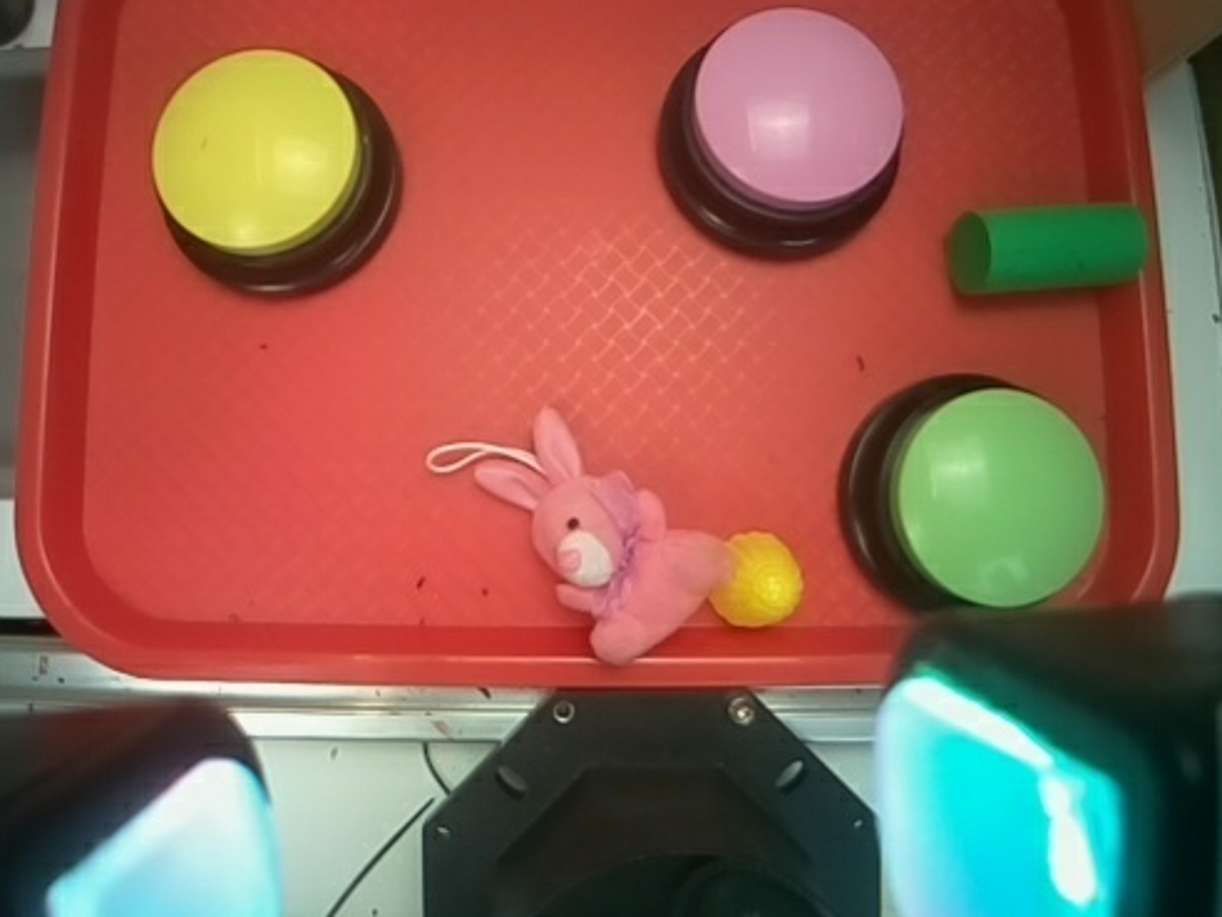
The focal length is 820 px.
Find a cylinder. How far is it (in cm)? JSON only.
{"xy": [1044, 249], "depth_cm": 27.6}
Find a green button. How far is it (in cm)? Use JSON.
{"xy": [992, 495], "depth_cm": 26.1}
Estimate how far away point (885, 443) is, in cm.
27.9
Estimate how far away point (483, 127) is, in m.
0.308
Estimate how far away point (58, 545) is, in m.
0.286
